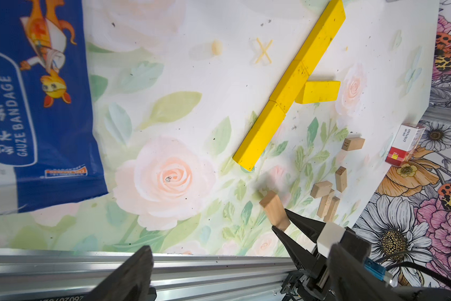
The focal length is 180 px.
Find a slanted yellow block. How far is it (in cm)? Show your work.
Pixel: (295, 76)
Edge pixels: (278, 104), (303, 64)
Apparent span = √((303 − 278)² + (104 − 64)²) = 47 px
True span ≈ 5.8 cm
Distance = focal length × true span / apparent span = 180 × 5.8 / 47 = 22.2 cm
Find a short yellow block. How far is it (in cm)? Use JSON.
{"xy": [332, 18], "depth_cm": 23.3}
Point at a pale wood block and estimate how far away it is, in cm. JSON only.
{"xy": [272, 204], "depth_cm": 28.9}
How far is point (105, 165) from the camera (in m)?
0.16
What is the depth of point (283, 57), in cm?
23.0
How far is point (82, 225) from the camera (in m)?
0.17
